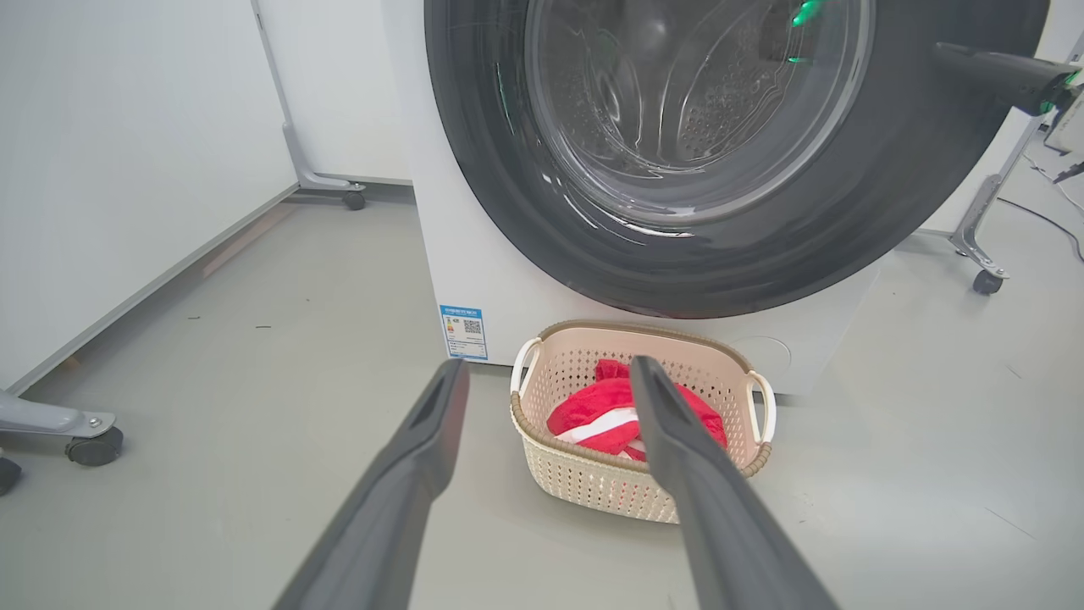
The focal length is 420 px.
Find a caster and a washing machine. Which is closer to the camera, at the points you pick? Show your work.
Caster: pixel (91, 451), depth ≈ 50.9 cm
Washing machine: pixel (683, 155), depth ≈ 44.7 cm
Comparison: 44.7 < 50.9
Closer to the camera: washing machine
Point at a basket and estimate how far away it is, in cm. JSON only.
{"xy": [589, 477], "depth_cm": 42.0}
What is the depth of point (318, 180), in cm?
118.4
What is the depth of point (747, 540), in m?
0.061
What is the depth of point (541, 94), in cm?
43.0
